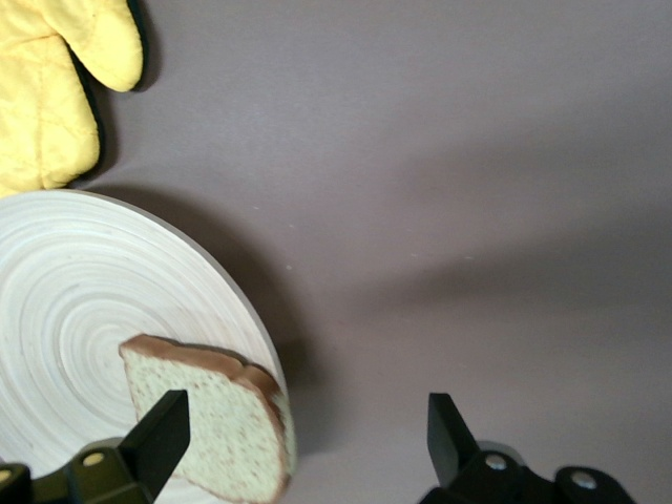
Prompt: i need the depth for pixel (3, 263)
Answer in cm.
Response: I'd estimate 30.5 cm.

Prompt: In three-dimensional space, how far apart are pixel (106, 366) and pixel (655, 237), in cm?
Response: That's roughly 40.7 cm.

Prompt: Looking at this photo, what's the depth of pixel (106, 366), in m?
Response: 0.339 m, roughly.

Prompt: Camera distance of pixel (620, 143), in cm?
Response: It's roughly 22.3 cm from the lens.

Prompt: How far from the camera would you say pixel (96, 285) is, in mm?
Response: Its depth is about 306 mm.

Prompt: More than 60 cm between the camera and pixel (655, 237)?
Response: Nope

